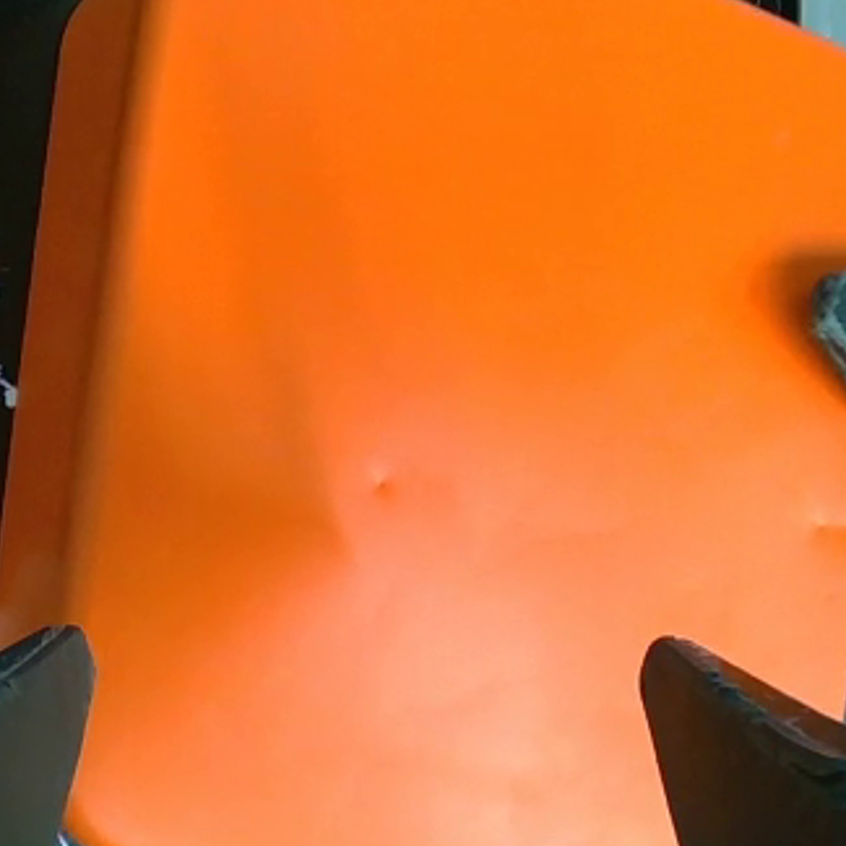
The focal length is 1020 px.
How far from the tips of my gripper is the lid at (454, 391) (cm)? Answer: 6.2 cm
